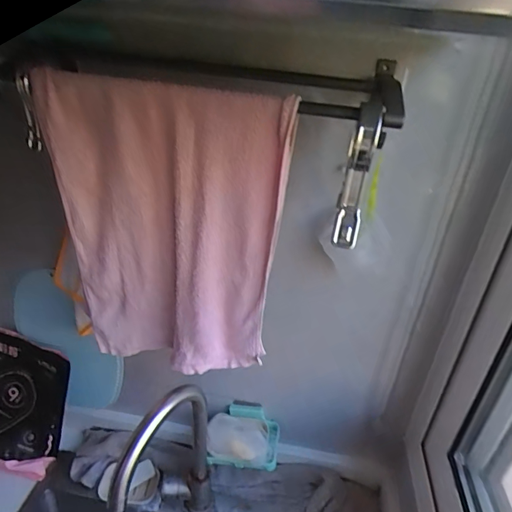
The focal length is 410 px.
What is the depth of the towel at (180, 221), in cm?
47.9
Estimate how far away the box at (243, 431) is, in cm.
72.6
